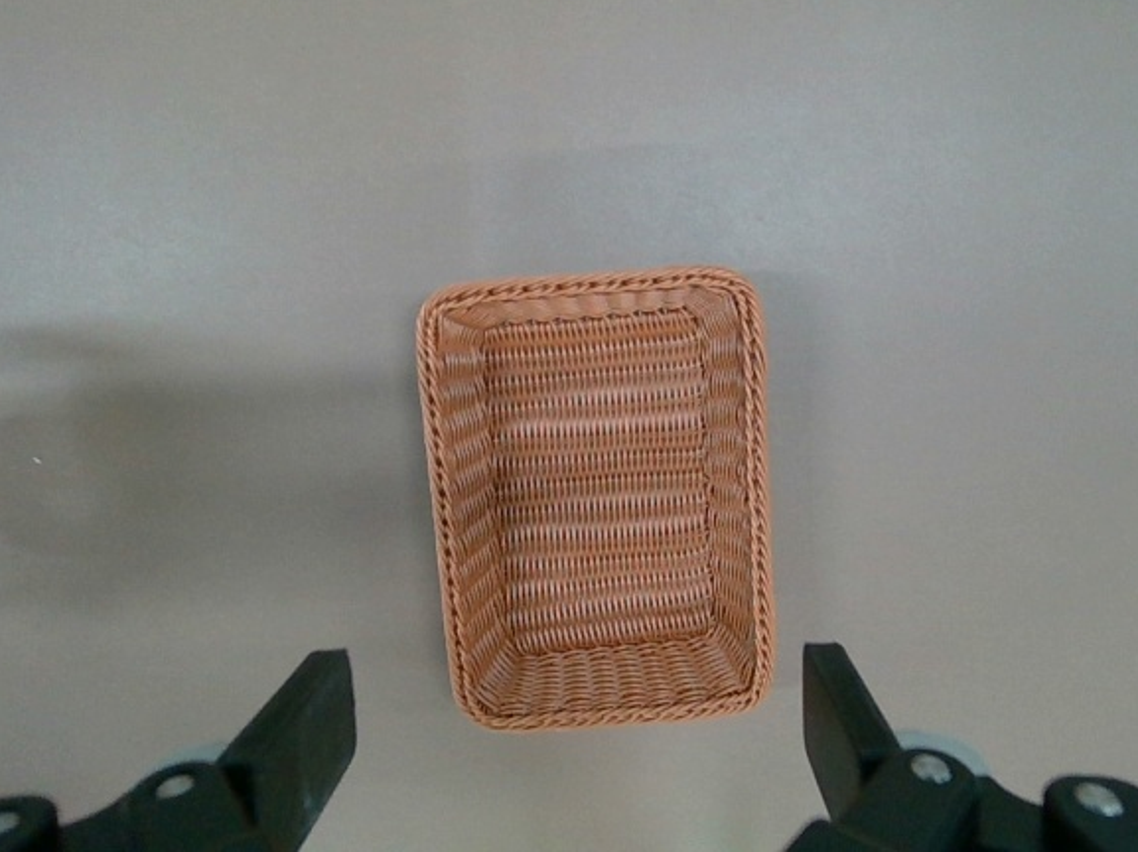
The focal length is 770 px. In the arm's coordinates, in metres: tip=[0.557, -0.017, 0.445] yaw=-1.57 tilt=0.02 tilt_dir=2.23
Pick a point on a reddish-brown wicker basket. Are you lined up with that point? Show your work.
Reddish-brown wicker basket: pixel (596, 403)
Where the gripper would land: (620, 385)
Offset right in the image: about -0.019 m
Offset up in the image: about -0.013 m
Image right, in the arm's axes = (cos(yaw), sin(yaw)) = (cos(-1.57), sin(-1.57)) = (0.001, -1.000)
Image up, in the arm's axes = (-sin(yaw), cos(yaw)) = (1.000, 0.001)
Move = offset right * image right + offset up * image up = -0.019 * (0.001, -1.000) + (-0.013) * (1.000, 0.001) = (-0.013, 0.019) m
New position = tip + move = (0.557, -0.017) + (-0.013, 0.019) = (0.544, 0.002) m
Length of the move = sqrt((-0.013)^2 + 0.019^2) = 0.023 m
Lined up (within 0.02 m)? 0.023 >= 0.02, so no
